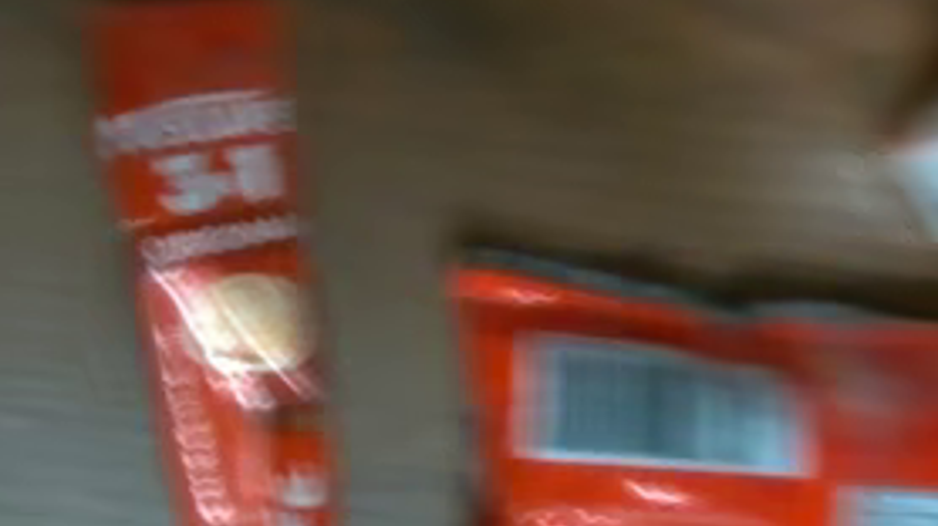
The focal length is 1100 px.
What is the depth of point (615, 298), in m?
0.189
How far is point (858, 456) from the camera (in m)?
0.178
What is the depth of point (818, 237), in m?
0.204
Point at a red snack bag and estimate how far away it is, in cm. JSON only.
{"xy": [197, 143], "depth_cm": 17.8}
